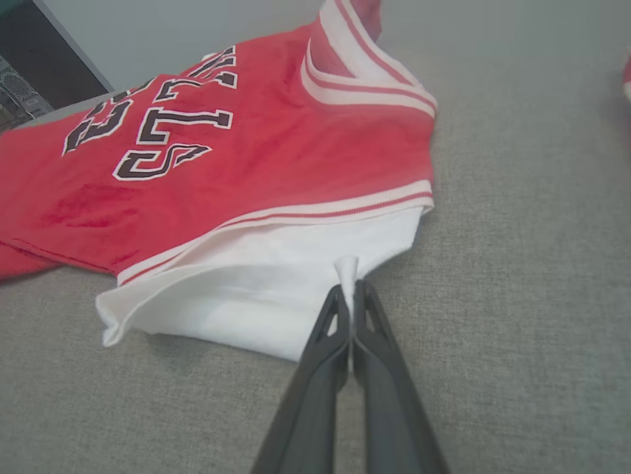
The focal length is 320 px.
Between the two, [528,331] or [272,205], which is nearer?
[528,331]

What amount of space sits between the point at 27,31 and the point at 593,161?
1543 millimetres

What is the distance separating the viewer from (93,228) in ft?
0.647

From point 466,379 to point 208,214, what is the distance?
0.147 meters

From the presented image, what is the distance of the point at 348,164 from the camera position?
170mm

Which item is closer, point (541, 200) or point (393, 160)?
point (541, 200)

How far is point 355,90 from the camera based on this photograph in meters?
0.186

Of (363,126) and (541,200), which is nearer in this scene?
(541,200)

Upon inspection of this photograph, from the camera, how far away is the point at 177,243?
6.88 inches

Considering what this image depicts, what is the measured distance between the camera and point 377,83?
0.181 m

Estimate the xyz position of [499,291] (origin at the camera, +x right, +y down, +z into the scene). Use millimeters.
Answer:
(72, 22, 121)

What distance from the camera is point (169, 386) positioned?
143 millimetres

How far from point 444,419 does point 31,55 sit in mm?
1508

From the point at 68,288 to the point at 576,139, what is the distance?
287 mm

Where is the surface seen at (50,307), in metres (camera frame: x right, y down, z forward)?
(-0.153, 0.041, 0.200)

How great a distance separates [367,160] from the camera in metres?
0.167

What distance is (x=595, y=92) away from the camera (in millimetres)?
155

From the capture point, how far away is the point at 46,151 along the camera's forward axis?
0.292 meters

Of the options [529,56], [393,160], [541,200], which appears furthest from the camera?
[529,56]

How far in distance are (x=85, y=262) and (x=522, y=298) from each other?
21.9 cm

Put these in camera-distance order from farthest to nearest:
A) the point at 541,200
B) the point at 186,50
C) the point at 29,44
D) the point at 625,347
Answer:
the point at 29,44
the point at 186,50
the point at 541,200
the point at 625,347

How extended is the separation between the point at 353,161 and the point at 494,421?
0.420 ft

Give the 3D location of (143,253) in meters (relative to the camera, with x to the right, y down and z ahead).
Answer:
(-0.089, 0.008, 0.178)
